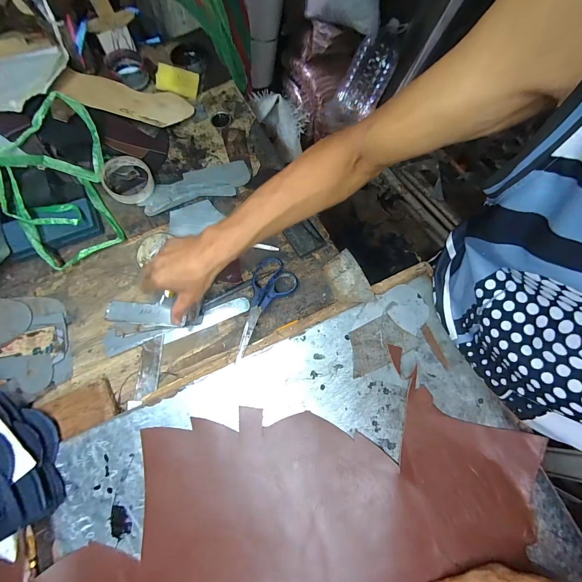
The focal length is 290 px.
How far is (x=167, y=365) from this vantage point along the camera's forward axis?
0.466 meters

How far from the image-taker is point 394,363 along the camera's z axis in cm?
43.5

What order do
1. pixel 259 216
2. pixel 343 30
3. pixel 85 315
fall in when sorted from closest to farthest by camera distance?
1. pixel 259 216
2. pixel 85 315
3. pixel 343 30

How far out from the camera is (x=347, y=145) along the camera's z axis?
0.335 meters

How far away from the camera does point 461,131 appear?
0.828 feet

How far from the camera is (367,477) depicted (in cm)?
40.0

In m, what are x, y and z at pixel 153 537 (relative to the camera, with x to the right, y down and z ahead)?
(-0.181, 0.324, 0.382)

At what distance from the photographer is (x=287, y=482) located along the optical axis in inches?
15.69

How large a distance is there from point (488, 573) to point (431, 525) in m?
0.076

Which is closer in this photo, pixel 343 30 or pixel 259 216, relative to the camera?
pixel 259 216

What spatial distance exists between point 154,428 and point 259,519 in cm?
19.0

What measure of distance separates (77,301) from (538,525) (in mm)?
754

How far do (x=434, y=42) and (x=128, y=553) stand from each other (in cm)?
180.0

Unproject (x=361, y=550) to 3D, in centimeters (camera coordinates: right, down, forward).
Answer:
(9.1, 33.6, 37.6)

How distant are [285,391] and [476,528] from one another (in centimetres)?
30.1

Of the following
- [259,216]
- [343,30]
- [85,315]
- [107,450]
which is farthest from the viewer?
[343,30]

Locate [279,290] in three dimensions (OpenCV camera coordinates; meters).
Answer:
(-0.020, -0.001, 0.502)

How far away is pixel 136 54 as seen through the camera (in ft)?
2.043

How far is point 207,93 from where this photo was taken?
2.110 ft

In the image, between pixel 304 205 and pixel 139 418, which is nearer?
pixel 304 205

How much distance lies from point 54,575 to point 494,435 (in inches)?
23.77

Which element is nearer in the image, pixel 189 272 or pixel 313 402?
pixel 189 272

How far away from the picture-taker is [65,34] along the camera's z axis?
0.556 meters
